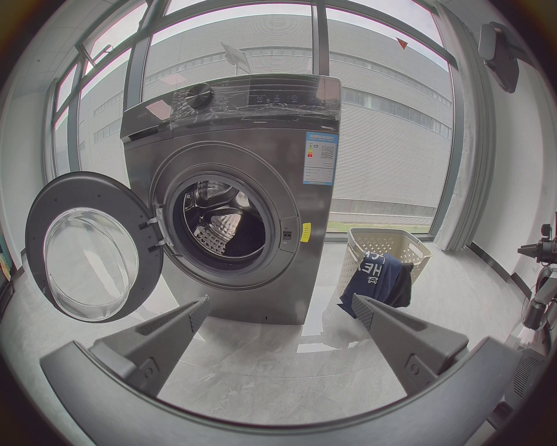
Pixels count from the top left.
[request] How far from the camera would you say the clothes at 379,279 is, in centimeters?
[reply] Roughly 44.7 centimeters.
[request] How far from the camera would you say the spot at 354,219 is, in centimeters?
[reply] Roughly 122.9 centimeters.
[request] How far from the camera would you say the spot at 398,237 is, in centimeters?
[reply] Roughly 68.8 centimeters.
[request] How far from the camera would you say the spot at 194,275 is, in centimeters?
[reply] Roughly 47.7 centimeters.
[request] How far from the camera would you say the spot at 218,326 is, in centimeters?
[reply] Roughly 55.9 centimeters.
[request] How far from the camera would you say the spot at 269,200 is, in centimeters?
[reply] Roughly 35.2 centimeters.
